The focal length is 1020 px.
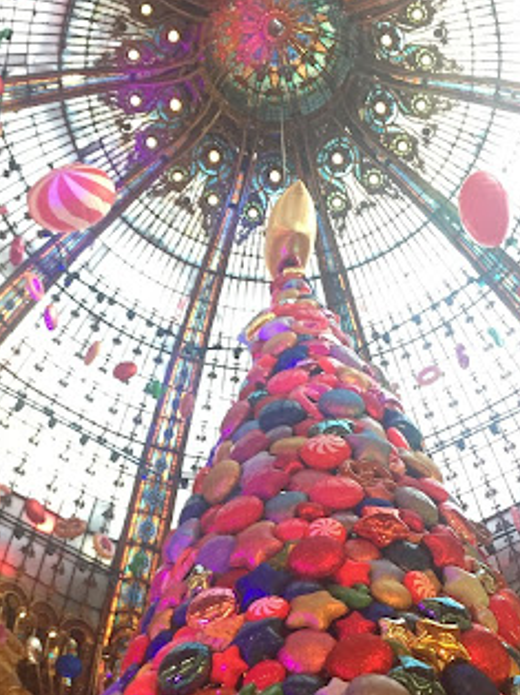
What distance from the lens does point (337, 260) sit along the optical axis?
17308mm

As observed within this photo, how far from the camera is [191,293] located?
1733 centimetres

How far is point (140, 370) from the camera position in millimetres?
17074

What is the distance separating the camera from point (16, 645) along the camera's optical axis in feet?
48.7

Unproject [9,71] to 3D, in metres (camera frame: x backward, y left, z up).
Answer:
(-15.56, 3.66, 3.98)

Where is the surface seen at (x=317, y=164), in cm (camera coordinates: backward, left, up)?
(-1713, -93, 291)

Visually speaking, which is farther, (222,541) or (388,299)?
(388,299)

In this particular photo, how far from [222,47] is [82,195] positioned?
5133 mm

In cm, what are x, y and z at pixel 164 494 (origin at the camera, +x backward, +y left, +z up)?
(-1654, 156, -241)

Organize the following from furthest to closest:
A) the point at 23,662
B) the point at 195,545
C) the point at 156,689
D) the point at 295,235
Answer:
the point at 23,662 > the point at 295,235 > the point at 195,545 > the point at 156,689

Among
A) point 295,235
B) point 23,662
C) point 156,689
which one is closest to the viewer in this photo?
point 156,689

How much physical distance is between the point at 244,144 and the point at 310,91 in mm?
1336

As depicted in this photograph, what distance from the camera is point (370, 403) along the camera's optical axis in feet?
20.8

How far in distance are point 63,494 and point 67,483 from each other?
20cm

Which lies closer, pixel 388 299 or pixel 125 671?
pixel 125 671

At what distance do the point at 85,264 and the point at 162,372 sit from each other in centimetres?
215

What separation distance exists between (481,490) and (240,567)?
12.4 metres

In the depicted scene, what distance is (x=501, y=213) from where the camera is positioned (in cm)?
1242

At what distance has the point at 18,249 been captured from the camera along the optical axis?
15527 mm

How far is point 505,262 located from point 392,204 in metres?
2.11

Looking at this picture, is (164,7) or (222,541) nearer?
(222,541)

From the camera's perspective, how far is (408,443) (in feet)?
20.6

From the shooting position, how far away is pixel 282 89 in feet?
55.5
